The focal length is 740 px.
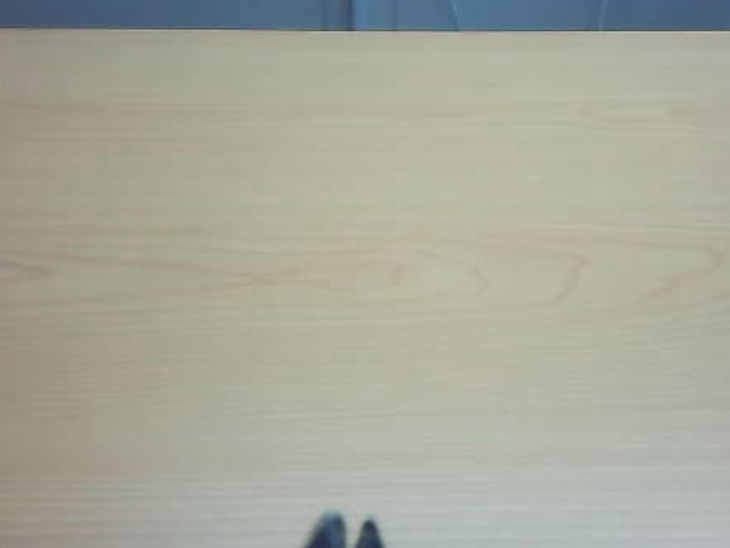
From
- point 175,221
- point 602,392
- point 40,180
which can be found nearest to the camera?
point 602,392

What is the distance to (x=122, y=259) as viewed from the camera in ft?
1.288

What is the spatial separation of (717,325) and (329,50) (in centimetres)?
42.7

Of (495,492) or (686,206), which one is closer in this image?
(495,492)

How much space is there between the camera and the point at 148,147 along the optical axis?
496 millimetres

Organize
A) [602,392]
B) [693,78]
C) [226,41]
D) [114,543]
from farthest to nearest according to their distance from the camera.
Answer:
[226,41]
[693,78]
[602,392]
[114,543]

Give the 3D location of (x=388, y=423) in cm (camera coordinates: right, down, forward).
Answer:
(0.9, 5.9, 29.5)

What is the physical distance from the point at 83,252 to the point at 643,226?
0.301m

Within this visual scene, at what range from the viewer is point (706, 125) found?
0.511m

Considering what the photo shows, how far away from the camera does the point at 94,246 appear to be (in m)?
0.403

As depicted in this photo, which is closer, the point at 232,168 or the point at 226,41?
the point at 232,168

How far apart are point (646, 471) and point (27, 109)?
18.88 inches

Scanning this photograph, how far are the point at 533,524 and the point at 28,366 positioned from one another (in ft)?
0.713

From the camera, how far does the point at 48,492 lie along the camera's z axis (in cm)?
27.5

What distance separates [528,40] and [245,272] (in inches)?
16.32

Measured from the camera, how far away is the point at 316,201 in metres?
0.436

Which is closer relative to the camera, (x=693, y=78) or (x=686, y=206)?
(x=686, y=206)

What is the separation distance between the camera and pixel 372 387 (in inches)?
12.25

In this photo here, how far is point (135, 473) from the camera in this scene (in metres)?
0.281

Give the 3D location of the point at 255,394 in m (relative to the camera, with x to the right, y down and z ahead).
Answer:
(-0.044, 0.049, 0.311)

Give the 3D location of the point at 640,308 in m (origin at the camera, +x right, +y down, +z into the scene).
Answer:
(0.131, 0.017, 0.347)

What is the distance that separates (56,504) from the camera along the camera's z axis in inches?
10.68

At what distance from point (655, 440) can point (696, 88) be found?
0.387 meters
